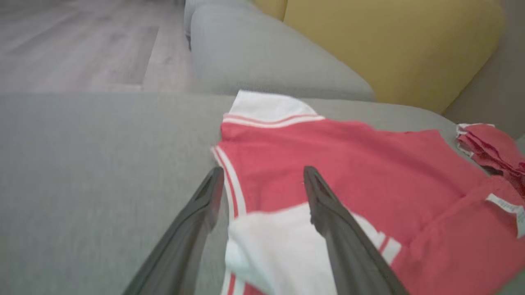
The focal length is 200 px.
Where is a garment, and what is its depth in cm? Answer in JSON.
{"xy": [398, 177], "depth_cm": 23.8}
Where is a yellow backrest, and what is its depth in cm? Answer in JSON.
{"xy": [416, 44], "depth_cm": 59.0}
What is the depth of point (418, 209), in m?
0.21
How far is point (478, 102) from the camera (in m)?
0.67
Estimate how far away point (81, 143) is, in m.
0.19
